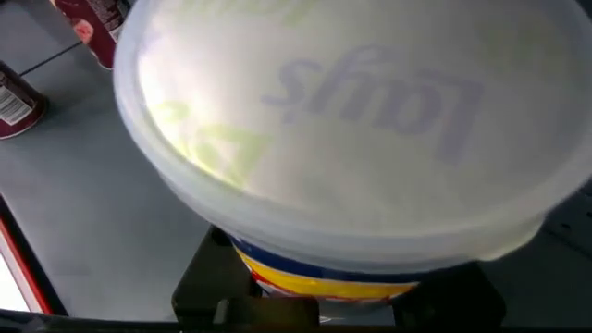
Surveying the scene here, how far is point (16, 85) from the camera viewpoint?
0.959 ft

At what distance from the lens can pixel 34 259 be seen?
0.778 feet

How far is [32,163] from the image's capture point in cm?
28.6

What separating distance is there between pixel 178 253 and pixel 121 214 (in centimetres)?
6.5

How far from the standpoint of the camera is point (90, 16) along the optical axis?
294 mm

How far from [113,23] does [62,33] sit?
161 mm

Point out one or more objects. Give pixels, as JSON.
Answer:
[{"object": "back blue can", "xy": [351, 120]}]

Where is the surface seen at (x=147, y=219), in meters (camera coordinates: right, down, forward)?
(-0.121, 0.043, 0.250)

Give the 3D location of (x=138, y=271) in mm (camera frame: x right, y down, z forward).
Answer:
(-117, 79, 228)

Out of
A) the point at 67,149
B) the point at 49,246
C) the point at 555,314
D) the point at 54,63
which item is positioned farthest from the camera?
the point at 54,63

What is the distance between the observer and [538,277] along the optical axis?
207mm

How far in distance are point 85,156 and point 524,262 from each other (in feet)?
1.235

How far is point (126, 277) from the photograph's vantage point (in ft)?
0.741

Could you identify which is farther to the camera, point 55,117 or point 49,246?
point 55,117

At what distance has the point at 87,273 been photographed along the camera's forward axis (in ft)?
0.751

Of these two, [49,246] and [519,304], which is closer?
[519,304]

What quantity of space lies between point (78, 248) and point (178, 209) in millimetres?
81

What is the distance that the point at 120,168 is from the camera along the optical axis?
0.914 feet
